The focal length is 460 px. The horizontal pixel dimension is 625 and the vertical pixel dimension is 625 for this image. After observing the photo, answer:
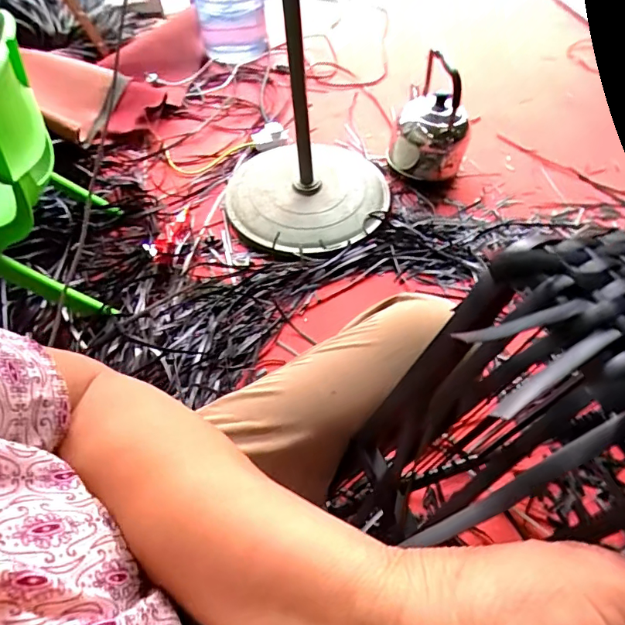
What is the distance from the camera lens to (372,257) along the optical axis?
1.150 metres

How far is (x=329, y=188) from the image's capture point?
1264 mm

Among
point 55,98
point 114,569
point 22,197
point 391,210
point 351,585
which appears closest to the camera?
point 351,585

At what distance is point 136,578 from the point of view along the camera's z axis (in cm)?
20.7

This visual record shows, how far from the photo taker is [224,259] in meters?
1.178

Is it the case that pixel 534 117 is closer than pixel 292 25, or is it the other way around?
pixel 292 25

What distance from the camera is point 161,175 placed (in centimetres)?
146.3

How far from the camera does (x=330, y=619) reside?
161 millimetres

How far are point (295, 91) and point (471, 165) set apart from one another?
27.29 inches

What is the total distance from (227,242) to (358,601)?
3.689 feet

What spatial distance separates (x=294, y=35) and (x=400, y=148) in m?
0.570

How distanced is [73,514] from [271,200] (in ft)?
3.528

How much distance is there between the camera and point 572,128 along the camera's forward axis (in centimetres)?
154.2

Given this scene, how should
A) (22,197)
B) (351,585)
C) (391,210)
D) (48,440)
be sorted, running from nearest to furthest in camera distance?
(351,585)
(48,440)
(22,197)
(391,210)

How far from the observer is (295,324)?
1.065 metres

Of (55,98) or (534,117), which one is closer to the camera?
(534,117)

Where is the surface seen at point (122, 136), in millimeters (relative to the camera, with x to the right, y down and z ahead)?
(-622, -577, 1523)

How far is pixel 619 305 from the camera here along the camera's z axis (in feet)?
0.736

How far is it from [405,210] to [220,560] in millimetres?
1200

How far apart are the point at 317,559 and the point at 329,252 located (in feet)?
3.342

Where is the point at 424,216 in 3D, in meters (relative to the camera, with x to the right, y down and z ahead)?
(0.303, -0.259, 1.262)

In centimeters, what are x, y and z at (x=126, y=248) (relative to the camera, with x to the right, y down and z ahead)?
(-46.6, -16.0, 116.5)

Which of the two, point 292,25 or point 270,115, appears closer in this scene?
point 292,25
